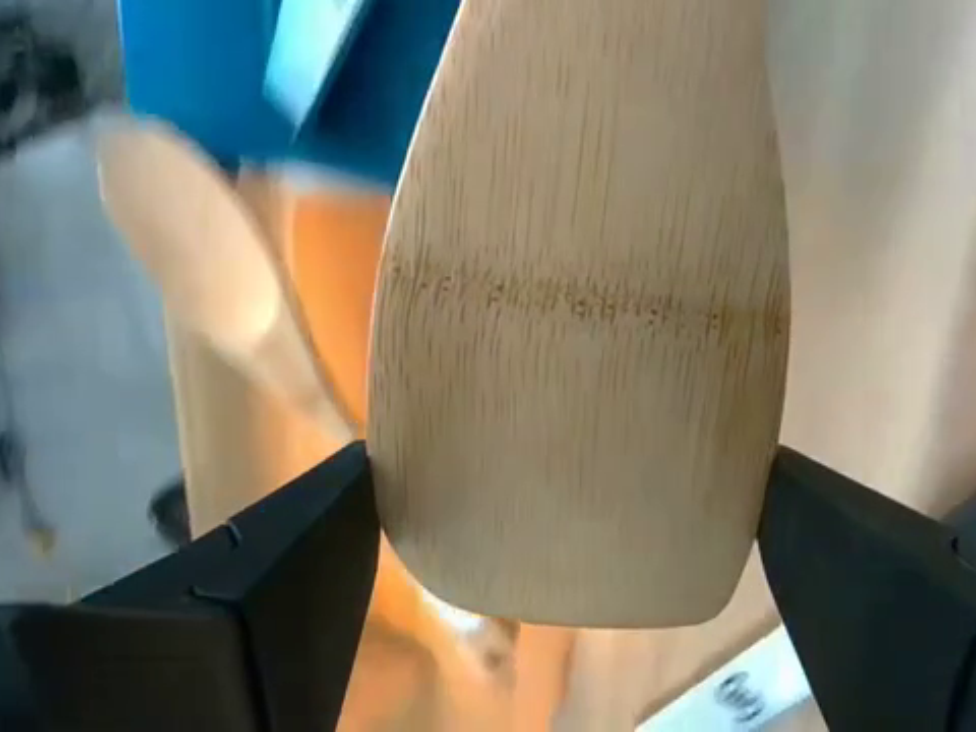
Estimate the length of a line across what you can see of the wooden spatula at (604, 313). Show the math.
True span ≈ 5.8 cm
Edges: (375, 313), (787, 313)
Span in the image = 787 − 375 = 412 px
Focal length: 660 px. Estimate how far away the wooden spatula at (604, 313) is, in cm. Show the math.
Depth = focal length × true span ÷ span in the image = 660 × 5.8 ÷ 412 = 9.3 cm
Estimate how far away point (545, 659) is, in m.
0.309
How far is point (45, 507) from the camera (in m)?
2.431
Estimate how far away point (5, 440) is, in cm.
244.9
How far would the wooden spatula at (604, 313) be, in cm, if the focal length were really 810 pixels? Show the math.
Depth = focal length × true span ÷ span in the image = 810 × 5.8 ÷ 412 = 11.4 cm
